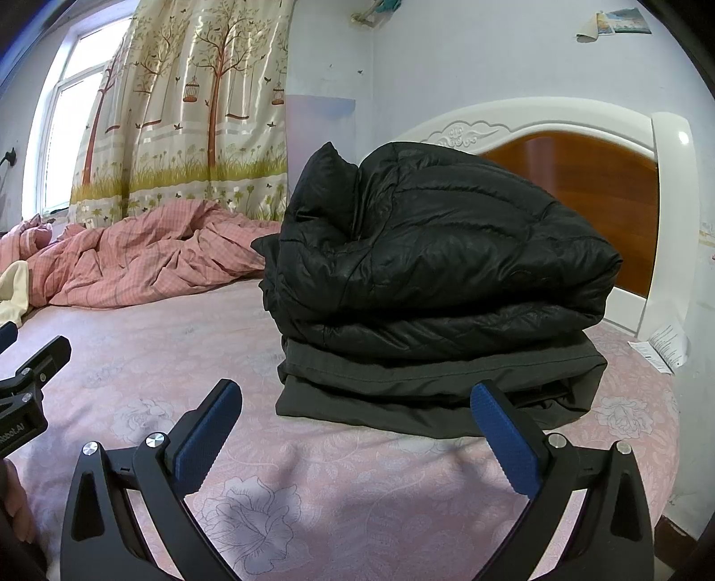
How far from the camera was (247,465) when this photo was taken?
0.510ft

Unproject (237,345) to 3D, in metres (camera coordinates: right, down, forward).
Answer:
(-0.160, 0.059, 0.339)

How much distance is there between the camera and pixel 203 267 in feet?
1.821

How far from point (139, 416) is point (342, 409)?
0.646ft

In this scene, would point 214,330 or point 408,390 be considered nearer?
point 408,390

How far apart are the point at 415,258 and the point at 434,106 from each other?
109.0 cm

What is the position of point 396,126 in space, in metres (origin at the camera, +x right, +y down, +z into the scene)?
(0.190, -0.855, 1.140)

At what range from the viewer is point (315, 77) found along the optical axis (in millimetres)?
1141

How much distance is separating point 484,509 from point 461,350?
10.5cm

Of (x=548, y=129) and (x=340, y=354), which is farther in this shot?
(x=548, y=129)

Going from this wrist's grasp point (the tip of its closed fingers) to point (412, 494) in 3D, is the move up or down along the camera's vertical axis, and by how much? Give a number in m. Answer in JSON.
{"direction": "down", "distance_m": 0.080}

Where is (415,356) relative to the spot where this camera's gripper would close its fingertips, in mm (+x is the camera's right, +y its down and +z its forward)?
(37, 0, 47)

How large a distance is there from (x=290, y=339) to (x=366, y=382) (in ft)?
0.224

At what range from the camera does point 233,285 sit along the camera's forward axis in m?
0.583

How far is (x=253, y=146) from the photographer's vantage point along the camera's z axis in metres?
1.093

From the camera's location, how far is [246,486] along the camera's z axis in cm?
13.6

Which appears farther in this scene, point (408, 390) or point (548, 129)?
point (548, 129)

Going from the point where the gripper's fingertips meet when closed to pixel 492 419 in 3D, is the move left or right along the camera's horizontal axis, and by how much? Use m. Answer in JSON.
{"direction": "right", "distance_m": 0.049}

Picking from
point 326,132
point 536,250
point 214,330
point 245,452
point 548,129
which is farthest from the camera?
point 326,132

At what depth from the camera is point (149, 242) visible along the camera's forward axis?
2.077ft

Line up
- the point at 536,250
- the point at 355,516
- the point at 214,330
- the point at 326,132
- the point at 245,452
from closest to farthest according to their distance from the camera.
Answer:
the point at 355,516
the point at 536,250
the point at 245,452
the point at 214,330
the point at 326,132

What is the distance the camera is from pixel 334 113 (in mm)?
1260

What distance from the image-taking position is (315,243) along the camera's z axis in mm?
178

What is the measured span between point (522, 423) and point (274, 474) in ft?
0.508

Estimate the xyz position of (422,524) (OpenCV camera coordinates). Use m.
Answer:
(0.036, 0.123, 0.111)

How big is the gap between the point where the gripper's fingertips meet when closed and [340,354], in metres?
0.070

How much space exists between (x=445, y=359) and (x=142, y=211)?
141.1cm
